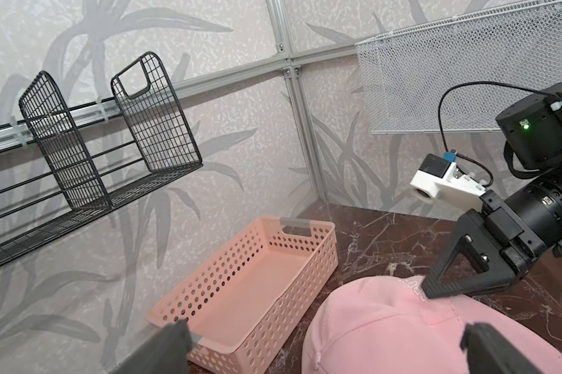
Q1. Which gripper-frame move puts the fingers right at the pink baseball cap @ (383, 360)? (Unit: cm) No need to be exact. Tell me briefly.
A1. Should be 4 cm to the right, 14 cm down and 8 cm forward.

